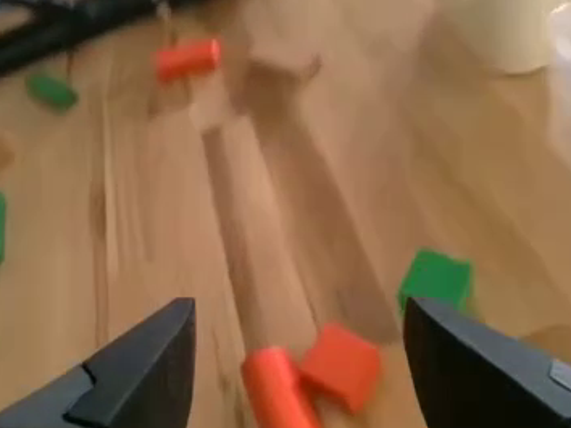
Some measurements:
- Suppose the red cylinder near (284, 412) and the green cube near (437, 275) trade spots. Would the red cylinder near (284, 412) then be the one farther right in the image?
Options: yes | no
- yes
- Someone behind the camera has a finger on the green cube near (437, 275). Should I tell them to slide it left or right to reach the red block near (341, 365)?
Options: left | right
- left
